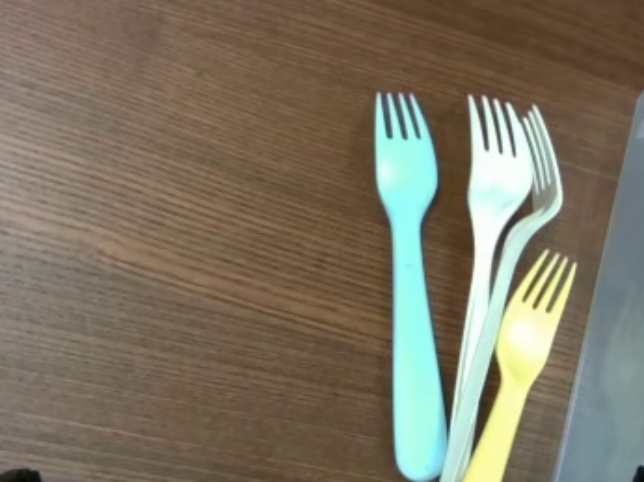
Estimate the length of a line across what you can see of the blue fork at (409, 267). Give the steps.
Physical size ≈ 15.8 cm
Edges: (403, 94), (418, 481)
Size in the image = sqrt((418 - 403)^2 + (481 - 94)^2) = 387 px
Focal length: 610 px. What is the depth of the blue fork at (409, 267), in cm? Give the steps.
Depth = focal length * physical size / size in the image = 610 * 15.8 / 387 = 24.9 cm
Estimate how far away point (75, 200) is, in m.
0.224
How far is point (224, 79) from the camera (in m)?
0.240
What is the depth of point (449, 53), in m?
0.263
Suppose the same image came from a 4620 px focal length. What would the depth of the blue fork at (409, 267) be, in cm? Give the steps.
Depth = focal length * physical size / size in the image = 4620 * 15.8 / 387 = 188.6 cm
